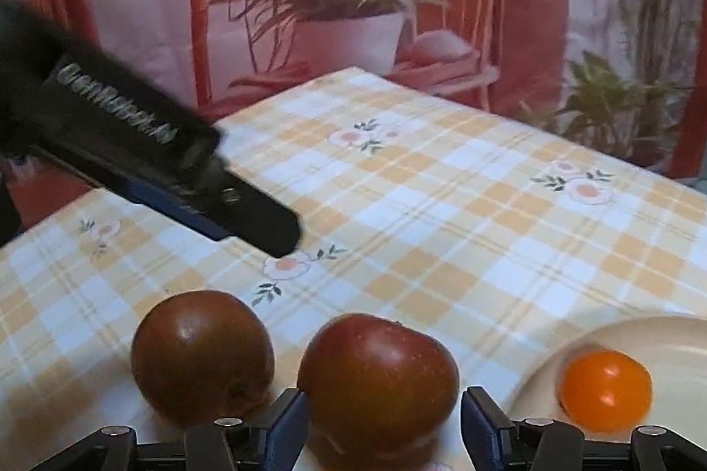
Q1. Set the gripper width for the dark red apple @ (x=379, y=382): how wide is it (millimeters)? Reply in plain English.
A1. Roughly 62 millimetres.

Q2. Find the distance between the brown round fruit @ (x=202, y=354) and the camera. I need it in millimeters. Reply in plain English.
A2. It's roughly 200 millimetres from the lens.

Q3. What is the distance between the dark red apple @ (x=379, y=382) and the brown round fruit @ (x=202, y=354), measured point to point (millimeters)? Reply in plain English.
A3. It's about 74 millimetres.

